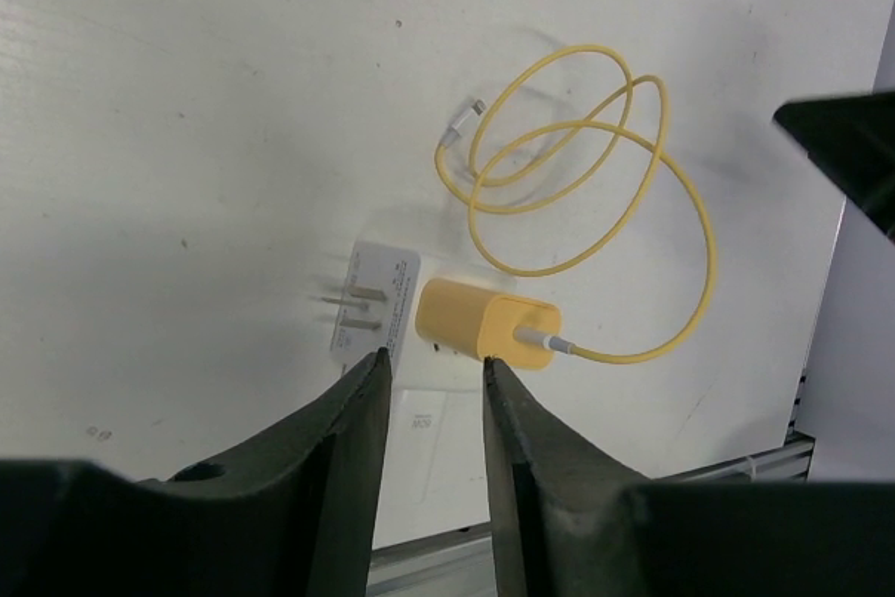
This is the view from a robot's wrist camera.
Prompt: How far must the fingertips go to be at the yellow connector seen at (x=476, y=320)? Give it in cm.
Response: 6.8 cm

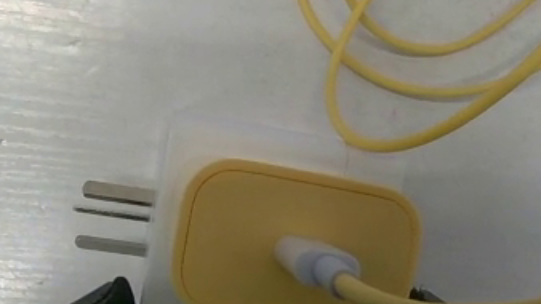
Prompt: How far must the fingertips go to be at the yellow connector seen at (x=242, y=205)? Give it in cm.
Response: 4.8 cm

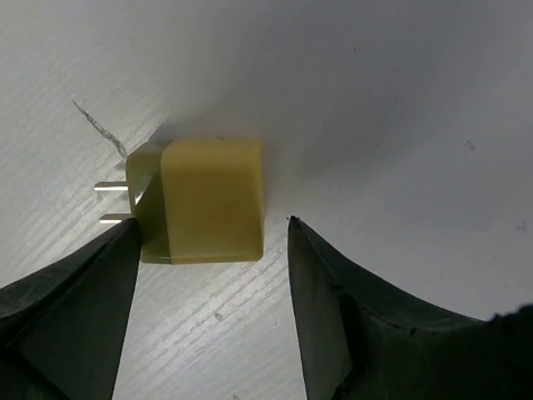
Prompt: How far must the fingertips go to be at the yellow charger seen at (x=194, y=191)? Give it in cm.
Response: 1.7 cm

